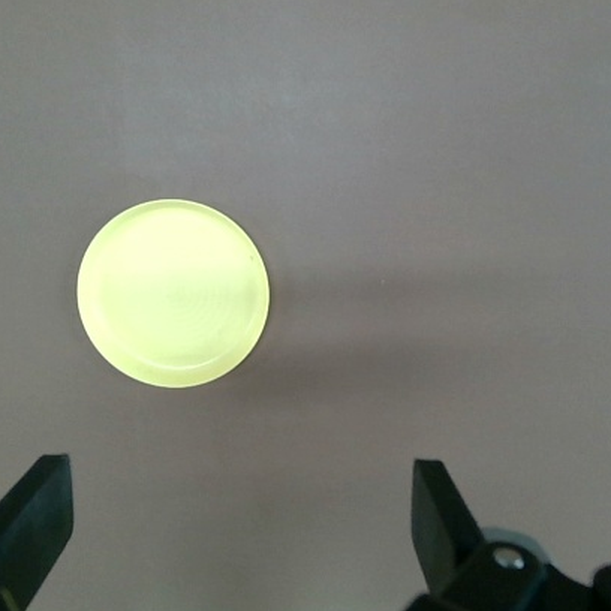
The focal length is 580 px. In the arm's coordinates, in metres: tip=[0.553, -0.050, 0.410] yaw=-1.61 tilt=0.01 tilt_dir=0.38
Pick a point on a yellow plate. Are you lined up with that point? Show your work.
Yellow plate: pixel (172, 291)
Where the gripper would land: (271, 274)
Offset right in the picture: about -0.097 m
Offset up in the picture: about -0.015 m
Picture right, in the arm's axes = (cos(yaw), sin(yaw)) = (cos(-1.61), sin(-1.61)) = (-0.039, -0.999)
Picture up, in the arm's axes = (-sin(yaw), cos(yaw)) = (0.999, -0.039)
Move = offset right * picture right + offset up * picture up = -0.097 * (-0.039, -0.999) + (-0.015) * (0.999, -0.039) = (-0.011, 0.097) m
New position = tip + move = (0.553, -0.050) + (-0.011, 0.097) = (0.542, 0.047) m
Distance to move = sqrt((-0.011)^2 + 0.097^2) = 0.098 m
Lined up (within 0.02 m)? 0.098 >= 0.02, so no
